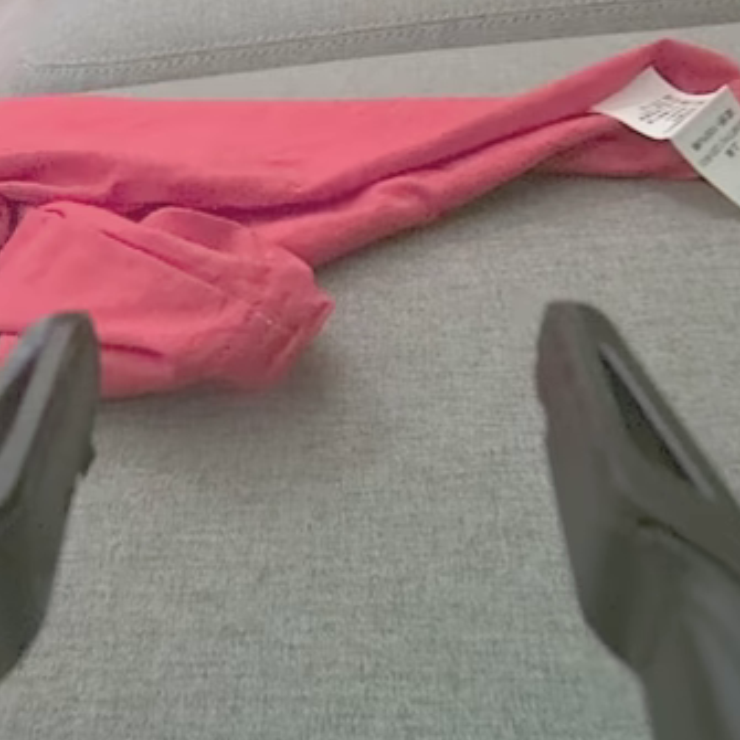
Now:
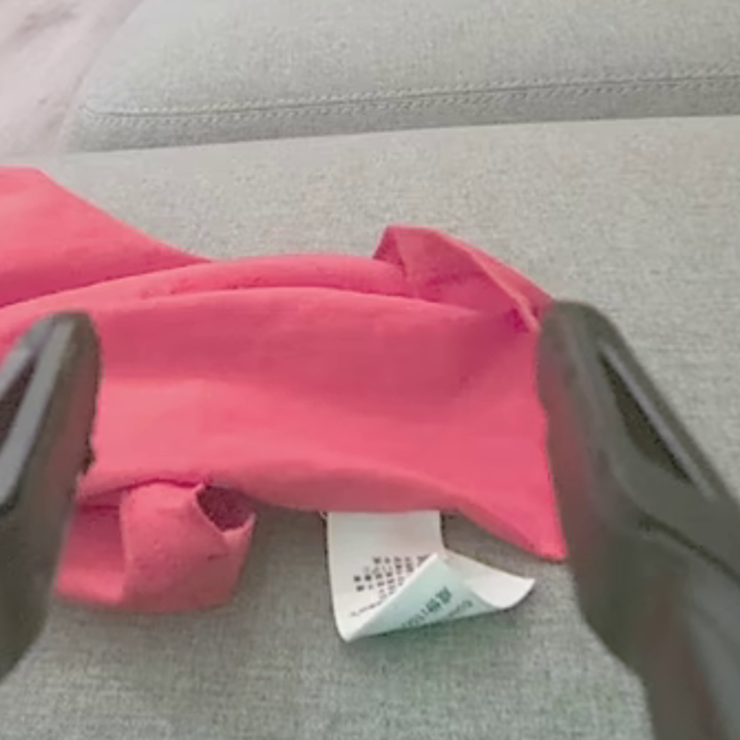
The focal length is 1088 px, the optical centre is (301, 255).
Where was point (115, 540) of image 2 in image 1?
hidden
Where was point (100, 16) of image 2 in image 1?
out of view
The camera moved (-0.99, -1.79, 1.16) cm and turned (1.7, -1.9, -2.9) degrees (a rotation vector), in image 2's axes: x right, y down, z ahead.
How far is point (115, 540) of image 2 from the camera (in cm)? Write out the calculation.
Match in image 1: hidden, so can't triangulate
Estimated depth ≈ 22.5 cm
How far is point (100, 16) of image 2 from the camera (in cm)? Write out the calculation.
Match in image 1: out of view, so can't triangulate
Estimated depth ≈ 211.3 cm
